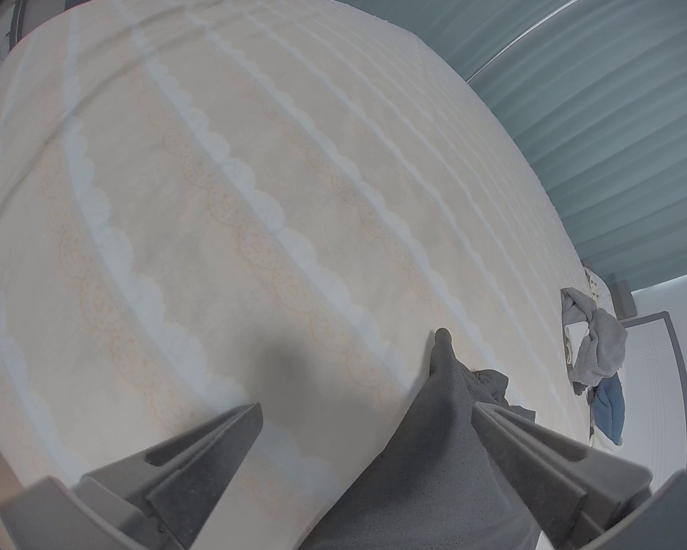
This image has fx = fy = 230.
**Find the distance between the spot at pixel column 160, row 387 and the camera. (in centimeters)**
7.3 cm

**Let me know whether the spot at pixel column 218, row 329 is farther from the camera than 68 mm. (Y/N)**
Y

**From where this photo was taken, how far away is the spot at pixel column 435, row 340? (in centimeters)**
15.1 cm

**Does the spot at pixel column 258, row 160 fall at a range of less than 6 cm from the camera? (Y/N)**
N

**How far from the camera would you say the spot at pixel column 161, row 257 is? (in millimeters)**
92 mm

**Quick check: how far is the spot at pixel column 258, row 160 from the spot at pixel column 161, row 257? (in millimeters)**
83 mm

